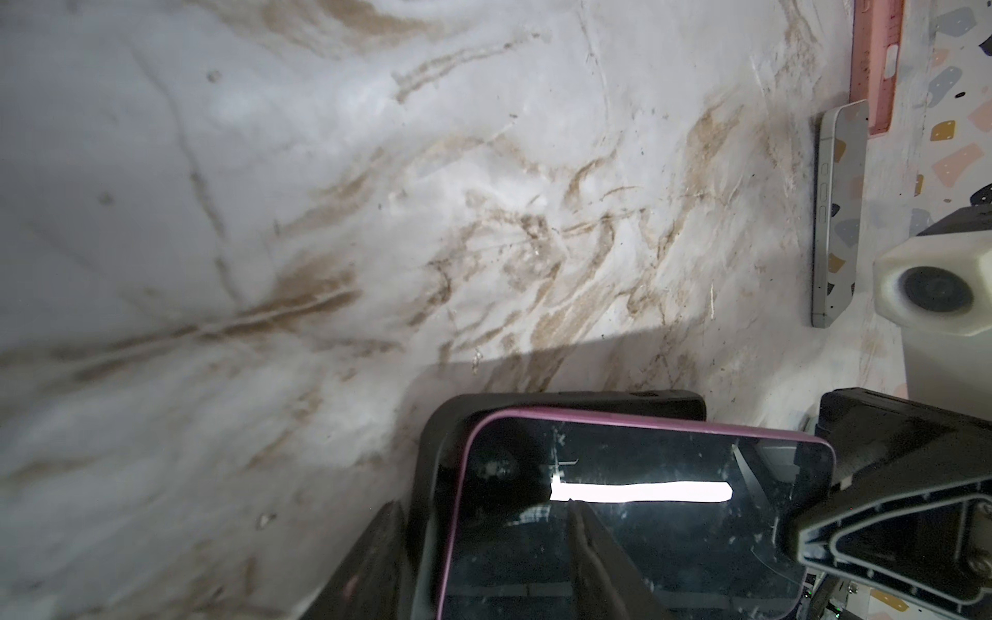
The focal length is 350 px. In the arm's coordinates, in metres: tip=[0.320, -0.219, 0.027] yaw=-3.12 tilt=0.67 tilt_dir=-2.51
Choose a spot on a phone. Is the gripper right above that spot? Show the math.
Phone: at (842, 149)
Where the gripper would land: (480, 522)
Error right in the picture ≈ 0.291 m
Error up in the picture ≈ 0.147 m
Picture right, in the arm's axes = (cos(yaw), sin(yaw)) = (cos(-3.12), sin(-3.12)) = (-1.000, -0.022)
Picture up, in the arm's axes = (-sin(yaw), cos(yaw)) = (0.022, -1.000)
Move = error right × picture right + error up × picture up = 0.291 × (-1.000, -0.022) + 0.147 × (0.022, -1.000) = (-0.288, -0.153) m
Goal = tip + move = (0.320, -0.219) + (-0.288, -0.153) = (0.032, -0.372) m
Length of the move = √((-0.288)² + (-0.153)²) = 0.326 m
Lined up (within 0.02 m)? 0.326 ≥ 0.02, so no
